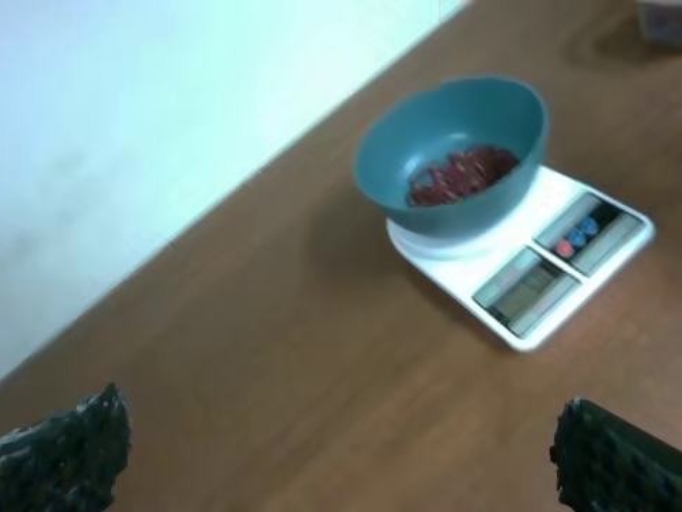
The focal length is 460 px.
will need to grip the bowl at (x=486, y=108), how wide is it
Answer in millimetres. 168 mm
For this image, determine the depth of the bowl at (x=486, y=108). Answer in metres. 0.441 m
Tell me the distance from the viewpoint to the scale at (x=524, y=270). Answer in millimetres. 383 mm
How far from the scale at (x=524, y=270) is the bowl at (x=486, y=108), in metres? 0.165 m
